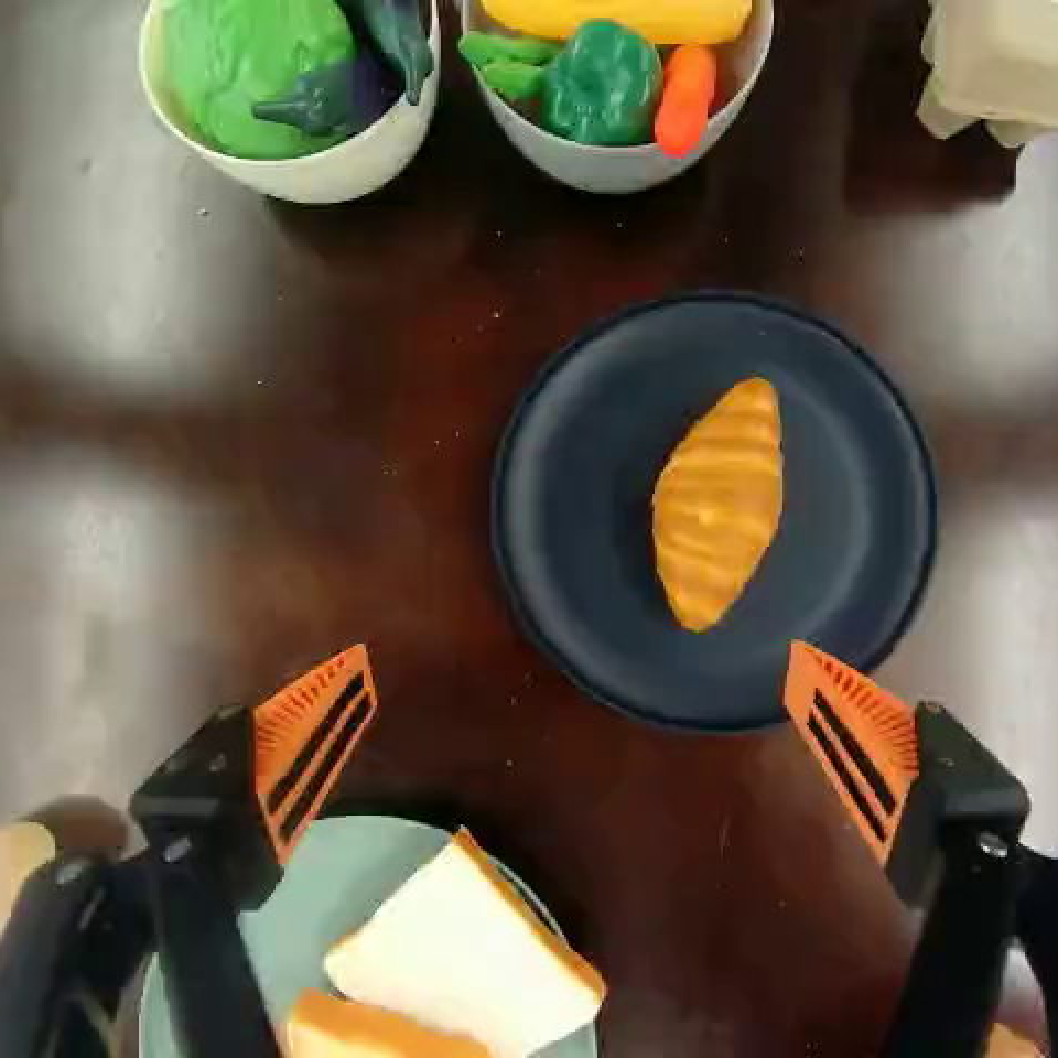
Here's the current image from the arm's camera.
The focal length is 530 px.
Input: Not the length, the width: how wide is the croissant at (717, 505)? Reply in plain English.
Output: It measures about 6.7 centimeters.
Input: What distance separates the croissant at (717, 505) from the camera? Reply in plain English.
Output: Somewhere near 27.3 centimeters.
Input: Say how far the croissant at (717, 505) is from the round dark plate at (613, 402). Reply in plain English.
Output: Roughly 9.4 centimeters in a straight line.
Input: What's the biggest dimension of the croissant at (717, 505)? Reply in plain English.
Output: About 12.0 centimeters, I think.
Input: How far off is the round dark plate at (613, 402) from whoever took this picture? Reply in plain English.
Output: The round dark plate at (613, 402) sits about 31.6 centimeters away.
